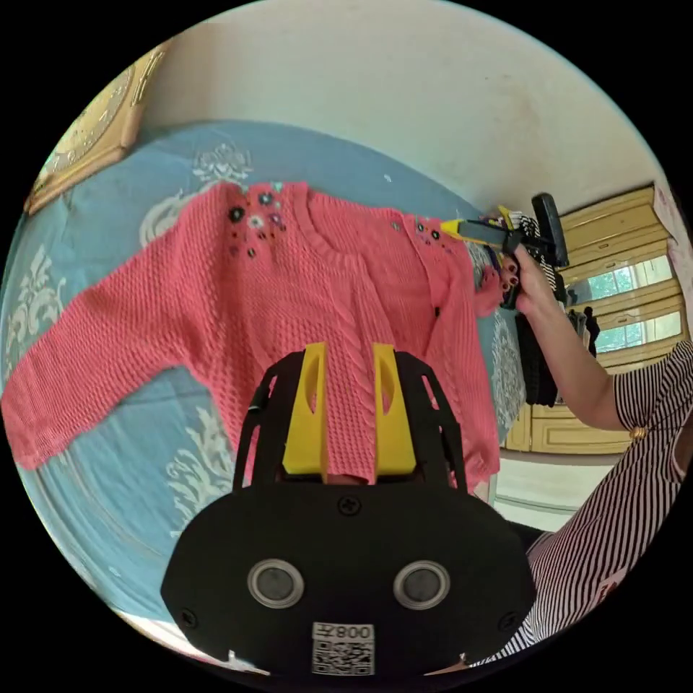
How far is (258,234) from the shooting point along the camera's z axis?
211mm

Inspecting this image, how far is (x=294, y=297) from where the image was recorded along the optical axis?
23.9 cm

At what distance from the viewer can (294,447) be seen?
68 mm

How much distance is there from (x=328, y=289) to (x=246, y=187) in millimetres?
196

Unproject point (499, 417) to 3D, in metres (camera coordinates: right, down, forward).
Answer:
(0.428, 0.183, 0.468)

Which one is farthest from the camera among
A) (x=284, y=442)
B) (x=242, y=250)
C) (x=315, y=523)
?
(x=242, y=250)

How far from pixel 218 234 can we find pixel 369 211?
0.256 m

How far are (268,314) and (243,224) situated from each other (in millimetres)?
122

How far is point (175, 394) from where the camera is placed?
221mm

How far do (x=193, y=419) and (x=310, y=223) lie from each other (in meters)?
0.322

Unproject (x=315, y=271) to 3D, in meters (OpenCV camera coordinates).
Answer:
(-0.044, -0.107, 0.251)

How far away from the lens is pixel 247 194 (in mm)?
200

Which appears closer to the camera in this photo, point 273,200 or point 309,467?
point 309,467

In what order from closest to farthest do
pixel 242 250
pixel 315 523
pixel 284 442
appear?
pixel 315 523
pixel 284 442
pixel 242 250

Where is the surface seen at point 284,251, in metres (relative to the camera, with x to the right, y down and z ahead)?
(-0.084, -0.131, 0.234)

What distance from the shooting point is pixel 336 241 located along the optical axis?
27.1 cm

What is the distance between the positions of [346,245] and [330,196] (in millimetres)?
98

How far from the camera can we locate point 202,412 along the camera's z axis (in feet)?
0.775

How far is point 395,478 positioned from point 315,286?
23.6cm

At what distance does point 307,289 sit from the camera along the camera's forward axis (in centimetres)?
24.7

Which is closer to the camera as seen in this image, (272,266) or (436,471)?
(436,471)

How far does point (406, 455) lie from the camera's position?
0.066 m

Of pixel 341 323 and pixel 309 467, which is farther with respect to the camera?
pixel 341 323
